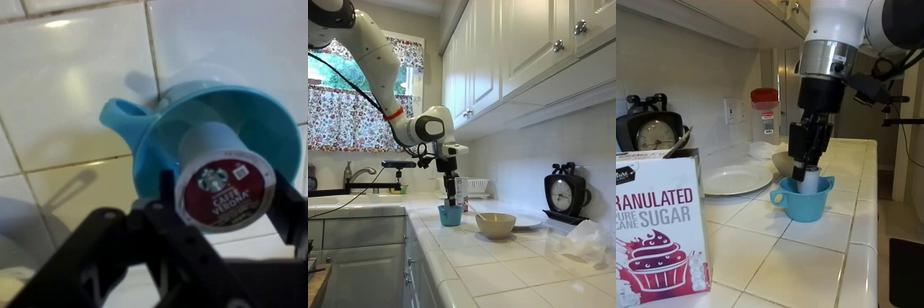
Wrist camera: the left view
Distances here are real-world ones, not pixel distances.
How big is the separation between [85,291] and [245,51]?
7.13 inches

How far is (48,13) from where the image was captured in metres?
0.191

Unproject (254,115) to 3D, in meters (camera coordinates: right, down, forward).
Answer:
(0.065, -0.025, 0.200)

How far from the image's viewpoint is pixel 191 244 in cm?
9.4

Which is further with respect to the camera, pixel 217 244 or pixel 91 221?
pixel 217 244

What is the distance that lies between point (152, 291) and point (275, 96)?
0.212 meters

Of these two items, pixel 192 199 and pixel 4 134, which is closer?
pixel 192 199

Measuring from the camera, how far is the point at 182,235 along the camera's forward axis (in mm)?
99

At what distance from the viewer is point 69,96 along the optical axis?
0.710ft

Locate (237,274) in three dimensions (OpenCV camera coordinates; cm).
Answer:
(2.3, 3.3, 8.6)

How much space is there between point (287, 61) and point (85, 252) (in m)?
0.189

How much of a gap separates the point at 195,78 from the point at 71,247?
15.2 cm

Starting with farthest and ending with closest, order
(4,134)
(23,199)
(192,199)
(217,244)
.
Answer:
(217,244), (23,199), (4,134), (192,199)

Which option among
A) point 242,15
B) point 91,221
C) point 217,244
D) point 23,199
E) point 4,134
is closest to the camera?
point 91,221

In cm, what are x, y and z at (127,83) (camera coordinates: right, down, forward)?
(-1.8, -4.8, 21.4)

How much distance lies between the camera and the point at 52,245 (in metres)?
0.281

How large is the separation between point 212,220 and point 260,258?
190mm

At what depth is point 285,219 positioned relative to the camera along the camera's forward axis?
137mm

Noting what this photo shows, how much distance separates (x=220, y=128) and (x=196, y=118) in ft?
0.179

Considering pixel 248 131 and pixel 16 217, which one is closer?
pixel 248 131

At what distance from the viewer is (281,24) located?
0.664 feet

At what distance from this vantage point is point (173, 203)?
13.1 centimetres

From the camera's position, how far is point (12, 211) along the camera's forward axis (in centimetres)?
26.0
